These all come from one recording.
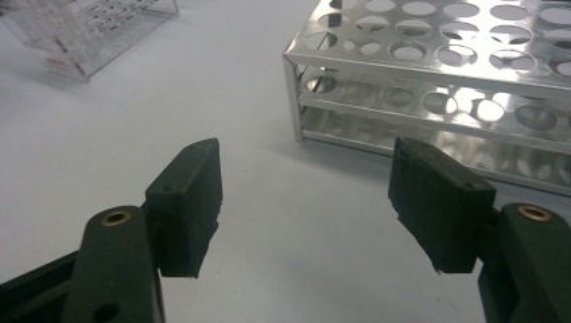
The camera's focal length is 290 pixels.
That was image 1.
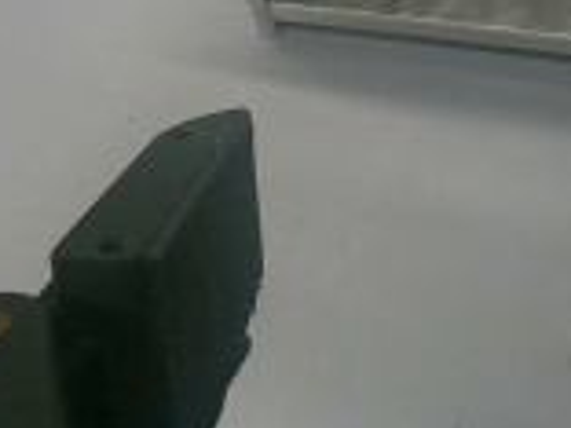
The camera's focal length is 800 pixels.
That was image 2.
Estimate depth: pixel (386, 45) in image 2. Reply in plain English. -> The depth is 22.0 cm.
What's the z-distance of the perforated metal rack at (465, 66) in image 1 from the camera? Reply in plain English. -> 13.8 cm, roughly.
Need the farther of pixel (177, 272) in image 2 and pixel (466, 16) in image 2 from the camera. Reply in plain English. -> Farther: pixel (466, 16) in image 2
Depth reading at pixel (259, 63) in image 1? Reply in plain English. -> Maybe 29.1 cm.
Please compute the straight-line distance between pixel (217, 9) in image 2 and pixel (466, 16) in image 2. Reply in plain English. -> Roughly 8.3 cm.
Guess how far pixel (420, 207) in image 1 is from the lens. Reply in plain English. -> That's 8.5 cm.
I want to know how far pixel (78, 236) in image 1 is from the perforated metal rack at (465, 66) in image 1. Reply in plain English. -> approx 24.6 cm
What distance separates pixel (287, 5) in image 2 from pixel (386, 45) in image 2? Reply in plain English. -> I get 3.0 cm.
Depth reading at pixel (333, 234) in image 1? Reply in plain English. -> 17.1 cm, roughly.
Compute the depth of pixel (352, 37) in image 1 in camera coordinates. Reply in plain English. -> Roughly 16.4 cm.
